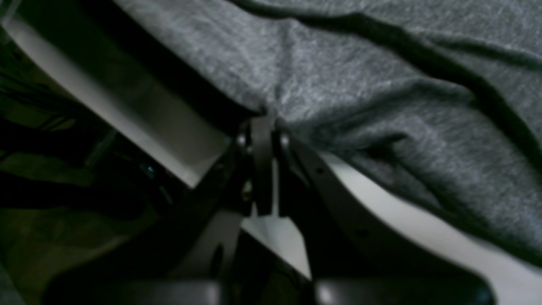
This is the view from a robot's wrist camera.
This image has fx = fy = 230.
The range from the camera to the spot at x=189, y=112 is 19.7 cm.
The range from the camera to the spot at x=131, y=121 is 20.6 cm.
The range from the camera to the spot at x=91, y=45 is 22.7 cm.
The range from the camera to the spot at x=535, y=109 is 14.8 cm.
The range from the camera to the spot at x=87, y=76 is 22.1 cm.
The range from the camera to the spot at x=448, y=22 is 18.3 cm.
